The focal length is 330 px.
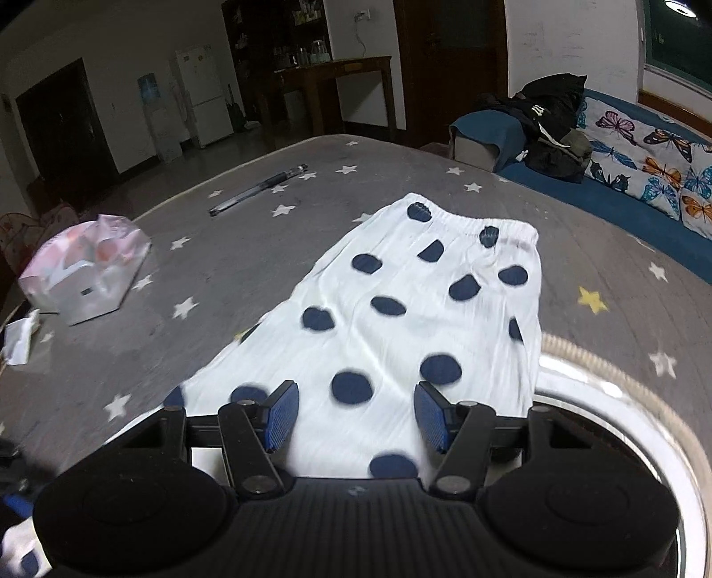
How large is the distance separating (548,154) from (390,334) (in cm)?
127.7

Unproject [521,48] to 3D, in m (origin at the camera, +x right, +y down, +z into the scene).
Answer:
(0.948, -1.481, 1.276)

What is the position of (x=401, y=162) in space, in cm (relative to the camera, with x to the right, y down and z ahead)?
(6.1, -19.2, 40.8)

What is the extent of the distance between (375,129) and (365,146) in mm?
2548

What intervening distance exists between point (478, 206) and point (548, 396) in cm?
21.0

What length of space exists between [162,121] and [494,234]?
4.788 m

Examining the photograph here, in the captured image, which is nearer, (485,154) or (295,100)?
(485,154)

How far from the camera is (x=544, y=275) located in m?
0.222

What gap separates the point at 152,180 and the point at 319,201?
392.7cm

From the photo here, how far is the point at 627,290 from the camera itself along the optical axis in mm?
198

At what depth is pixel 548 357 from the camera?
0.567ft

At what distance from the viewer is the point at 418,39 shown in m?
1.807

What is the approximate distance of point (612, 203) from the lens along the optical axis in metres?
0.901

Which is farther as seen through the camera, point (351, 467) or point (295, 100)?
point (295, 100)

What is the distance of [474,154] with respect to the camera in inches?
43.33

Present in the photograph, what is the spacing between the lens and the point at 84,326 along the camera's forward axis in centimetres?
25.3

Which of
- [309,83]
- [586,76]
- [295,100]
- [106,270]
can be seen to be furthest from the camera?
[295,100]

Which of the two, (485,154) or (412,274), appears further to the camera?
(485,154)

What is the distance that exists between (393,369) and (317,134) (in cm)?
224.5

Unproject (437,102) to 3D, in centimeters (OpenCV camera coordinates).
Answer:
(61.2, -154.0, 208.6)

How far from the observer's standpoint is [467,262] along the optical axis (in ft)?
0.713

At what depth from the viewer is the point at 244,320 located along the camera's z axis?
227mm

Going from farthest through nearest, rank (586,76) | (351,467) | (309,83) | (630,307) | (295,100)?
(295,100)
(309,83)
(586,76)
(630,307)
(351,467)
